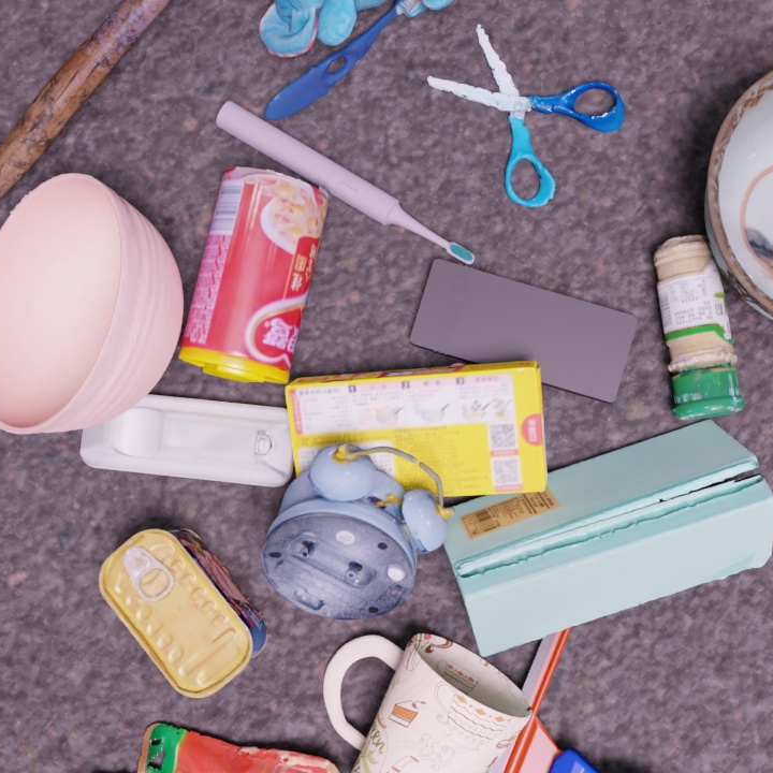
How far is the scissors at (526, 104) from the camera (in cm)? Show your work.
Edges: (428, 76), (554, 197)
Physical size parallel to the image plane ≈ 11.2 cm
Size in the image = √((554 - 428)² + (197 - 76)²) = 175 px
Focal length ≈ 990 px
Depth = focal length × physical size / size in the image = 990 × 11.2 / 175 = 63.4 cm
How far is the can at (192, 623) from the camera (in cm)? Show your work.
Edges: (128, 538), (236, 676)
Physical size parallel to the image plane ≈ 10.4 cm
Size in the image = √((236 - 128)² + (676 - 538)²) = 175 px
Depth = focal length × physical size / size in the image = 990 × 10.4 / 175 = 58.8 cm
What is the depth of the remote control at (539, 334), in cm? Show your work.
Edges: (420, 300), (627, 360)
Physical size parallel to the image plane ≈ 13.5 cm
Size in the image = √((627 - 420)² + (360 - 300)²) = 216 px
Depth = focal length × physical size / size in the image = 990 × 13.5 / 216 = 61.9 cm
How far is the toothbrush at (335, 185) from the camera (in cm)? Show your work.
Edges: (218, 111), (473, 261)
Physical size parallel to the image plane ≈ 18.8 cm
Size in the image = √((473 - 218)² + (261 - 111)²) = 296 px
Depth = focal length × physical size / size in the image = 990 × 18.8 / 296 = 62.9 cm
